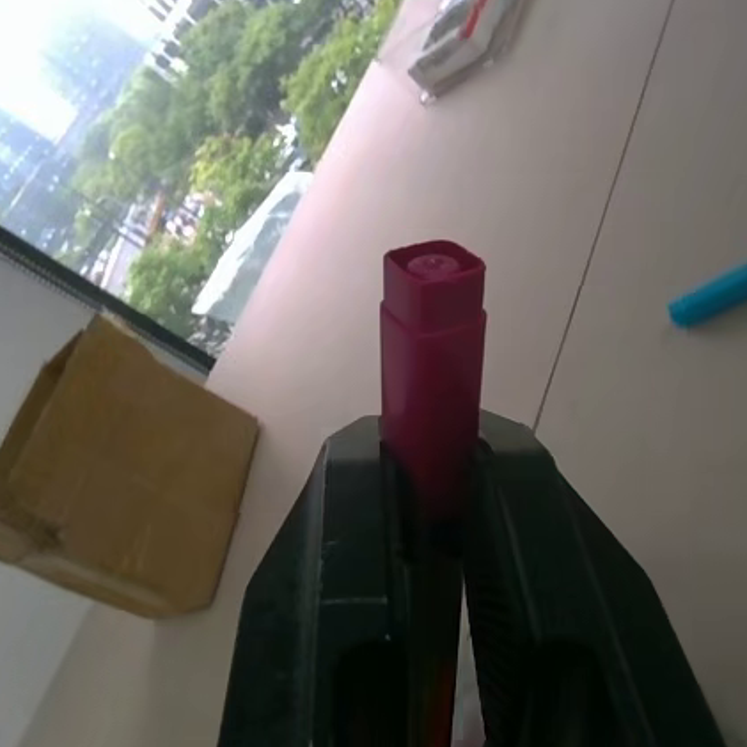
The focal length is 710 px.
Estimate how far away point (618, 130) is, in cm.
34.8
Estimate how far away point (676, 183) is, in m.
0.296
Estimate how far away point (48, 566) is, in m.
0.407
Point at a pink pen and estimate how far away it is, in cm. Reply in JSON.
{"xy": [433, 300], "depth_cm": 7.2}
